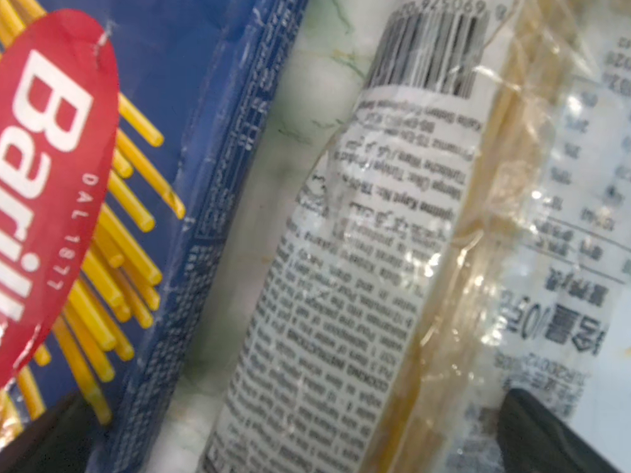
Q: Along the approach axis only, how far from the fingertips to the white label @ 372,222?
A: 1.6 cm.
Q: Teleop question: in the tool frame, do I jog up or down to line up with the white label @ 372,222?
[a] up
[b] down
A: [a]
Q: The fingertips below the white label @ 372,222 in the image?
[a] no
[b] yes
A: [b]
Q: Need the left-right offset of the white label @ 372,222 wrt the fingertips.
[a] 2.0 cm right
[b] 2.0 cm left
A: [a]
